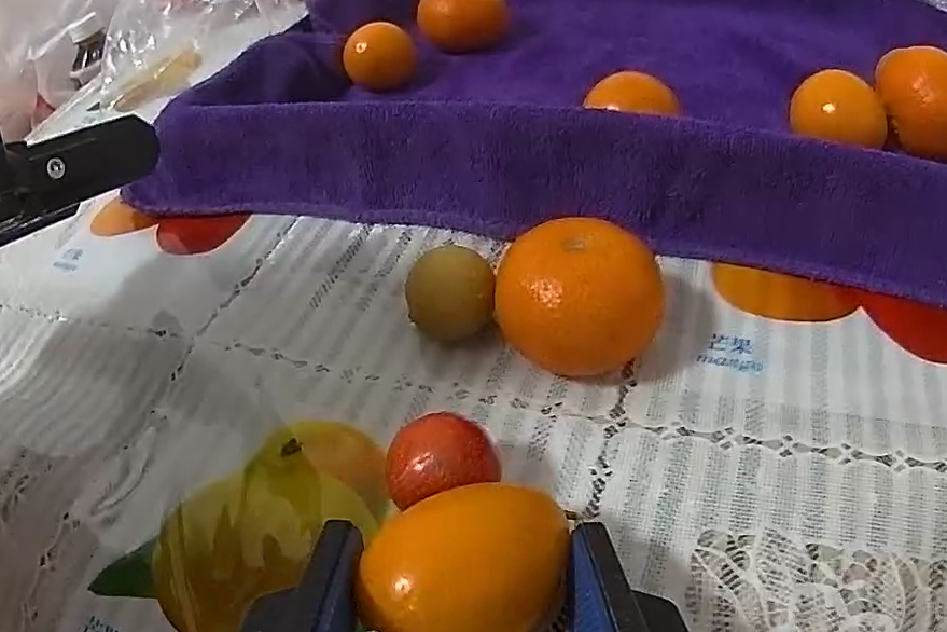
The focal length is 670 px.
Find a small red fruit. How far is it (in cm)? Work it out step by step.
Pixel: (442, 457)
Edge pixels: (386, 471), (489, 439)
Size in the image = √((489 - 386)² + (471 - 439)²) = 108 px
Physical size ≈ 2.2 cm
Depth = focal length · physical size / size in the image = 670 · 2.2 / 108 = 13.6 cm
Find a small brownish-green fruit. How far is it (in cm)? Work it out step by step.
Pixel: (449, 290)
Edge pixels: (450, 244), (450, 345)
Size in the image = 345 - 244 = 101 px
Physical size ≈ 2.6 cm
Depth = focal length · physical size / size in the image = 670 · 2.6 / 101 = 17.2 cm
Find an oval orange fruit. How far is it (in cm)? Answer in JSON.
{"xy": [463, 592], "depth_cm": 10.1}
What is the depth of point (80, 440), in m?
0.17
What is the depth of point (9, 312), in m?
0.23
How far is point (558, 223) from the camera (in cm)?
15.5
